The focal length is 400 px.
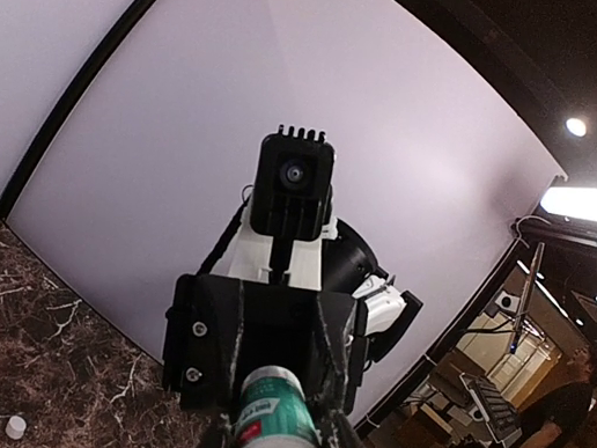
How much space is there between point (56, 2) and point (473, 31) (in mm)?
2542

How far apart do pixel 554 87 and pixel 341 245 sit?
271.2cm

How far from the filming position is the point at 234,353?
0.396 ft

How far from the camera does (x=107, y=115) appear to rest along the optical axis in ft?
2.591

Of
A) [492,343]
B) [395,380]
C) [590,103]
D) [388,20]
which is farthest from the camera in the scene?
[492,343]

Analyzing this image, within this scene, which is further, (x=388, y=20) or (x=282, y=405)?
(x=388, y=20)

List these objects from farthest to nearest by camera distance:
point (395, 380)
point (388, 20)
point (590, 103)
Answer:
point (590, 103)
point (395, 380)
point (388, 20)

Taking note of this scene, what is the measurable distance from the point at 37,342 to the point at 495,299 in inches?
37.06

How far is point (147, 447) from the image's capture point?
21.07 inches

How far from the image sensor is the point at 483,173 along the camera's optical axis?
2.680ft

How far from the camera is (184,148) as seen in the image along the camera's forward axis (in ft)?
2.626

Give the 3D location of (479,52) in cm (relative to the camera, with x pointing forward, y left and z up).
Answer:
(247.5, -131.6, 121.2)

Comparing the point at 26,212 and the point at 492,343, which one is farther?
the point at 492,343

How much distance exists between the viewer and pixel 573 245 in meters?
0.627

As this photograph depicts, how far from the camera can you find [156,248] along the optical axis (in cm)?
81.8

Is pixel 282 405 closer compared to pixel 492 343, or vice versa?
pixel 282 405

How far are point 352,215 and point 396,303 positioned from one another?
1.166 ft

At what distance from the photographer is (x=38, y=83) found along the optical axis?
0.655 m

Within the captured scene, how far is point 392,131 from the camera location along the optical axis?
0.805 meters

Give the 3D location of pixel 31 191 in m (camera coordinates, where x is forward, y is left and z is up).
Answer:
(0.801, 0.637, 0.077)

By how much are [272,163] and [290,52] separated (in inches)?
26.74

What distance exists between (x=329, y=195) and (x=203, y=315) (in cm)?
9.1

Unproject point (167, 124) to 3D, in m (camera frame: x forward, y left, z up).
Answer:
(0.795, 0.277, 0.212)
